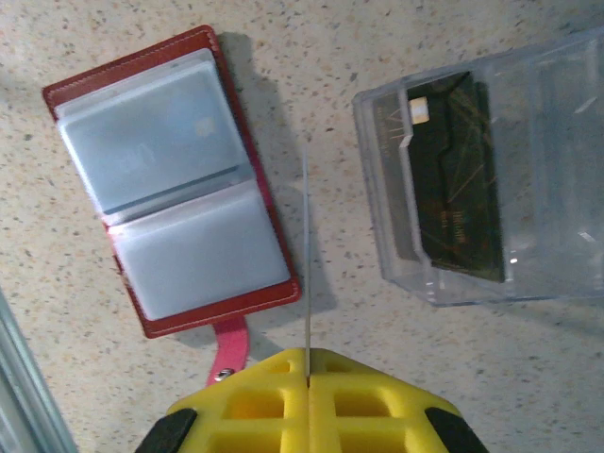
**Question:** Scanning the photo from the right edge inward, does the dark credit card at column 453, row 171 show up earlier than the thin bluish credit card at column 308, row 256?
1) yes
2) no
**Answer:** 1)

**Question:** In a 180-degree rotated copy of this photo, is the gripper to the left of the dark credit card at column 453, row 171?
1) yes
2) no
**Answer:** 2)

